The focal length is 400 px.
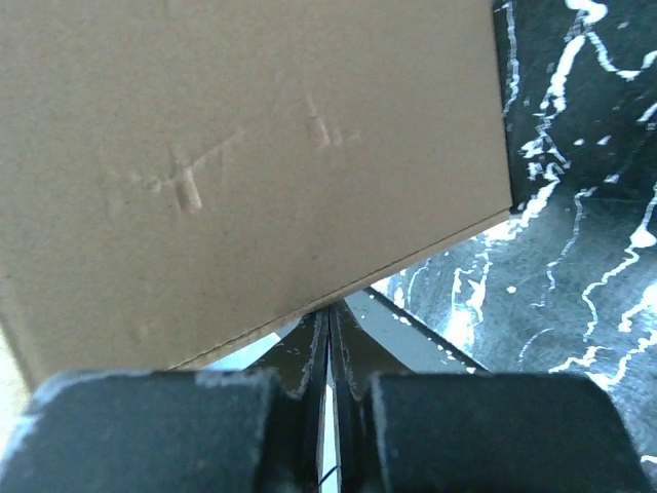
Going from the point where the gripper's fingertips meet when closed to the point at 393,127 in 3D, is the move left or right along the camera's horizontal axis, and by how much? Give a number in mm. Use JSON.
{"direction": "right", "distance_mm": 22}

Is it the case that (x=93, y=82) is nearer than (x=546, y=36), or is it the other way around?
(x=93, y=82)

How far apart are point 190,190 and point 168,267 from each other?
20 mm

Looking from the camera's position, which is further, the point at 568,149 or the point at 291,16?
the point at 568,149

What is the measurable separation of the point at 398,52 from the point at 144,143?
85 millimetres

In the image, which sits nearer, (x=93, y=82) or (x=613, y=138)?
(x=93, y=82)

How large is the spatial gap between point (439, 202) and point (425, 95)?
0.039 meters

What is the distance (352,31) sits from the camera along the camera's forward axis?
11.8 centimetres

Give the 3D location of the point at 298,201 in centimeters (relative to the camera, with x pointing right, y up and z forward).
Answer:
(-1.0, 1.4, 11.6)

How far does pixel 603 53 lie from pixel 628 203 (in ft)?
0.180

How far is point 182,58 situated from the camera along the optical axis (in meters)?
0.095

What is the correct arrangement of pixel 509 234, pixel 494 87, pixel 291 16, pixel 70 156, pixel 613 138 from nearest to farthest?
1. pixel 70 156
2. pixel 291 16
3. pixel 613 138
4. pixel 494 87
5. pixel 509 234

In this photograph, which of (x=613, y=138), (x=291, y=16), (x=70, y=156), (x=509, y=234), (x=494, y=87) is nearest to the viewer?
(x=70, y=156)

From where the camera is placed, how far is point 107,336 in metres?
0.096

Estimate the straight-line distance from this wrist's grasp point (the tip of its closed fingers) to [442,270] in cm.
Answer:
9.9

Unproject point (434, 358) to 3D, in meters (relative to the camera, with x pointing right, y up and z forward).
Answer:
(0.063, -0.067, 0.249)

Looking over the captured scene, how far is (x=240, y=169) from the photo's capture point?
0.348 feet

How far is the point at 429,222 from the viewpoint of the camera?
0.148 meters

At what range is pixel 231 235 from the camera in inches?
4.24

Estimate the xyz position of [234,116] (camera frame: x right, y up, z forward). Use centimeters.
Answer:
(-2.5, 3.5, 10.3)

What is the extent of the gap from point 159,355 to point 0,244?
1.68 inches

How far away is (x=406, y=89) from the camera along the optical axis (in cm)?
13.4

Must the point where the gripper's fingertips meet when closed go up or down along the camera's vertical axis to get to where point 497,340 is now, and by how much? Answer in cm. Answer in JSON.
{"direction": "down", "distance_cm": 2.8}

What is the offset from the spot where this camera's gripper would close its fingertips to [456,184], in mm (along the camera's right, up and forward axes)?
(49, 45, 6)

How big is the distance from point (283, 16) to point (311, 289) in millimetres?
76

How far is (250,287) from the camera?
0.113 meters

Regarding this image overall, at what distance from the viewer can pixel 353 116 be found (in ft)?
0.402
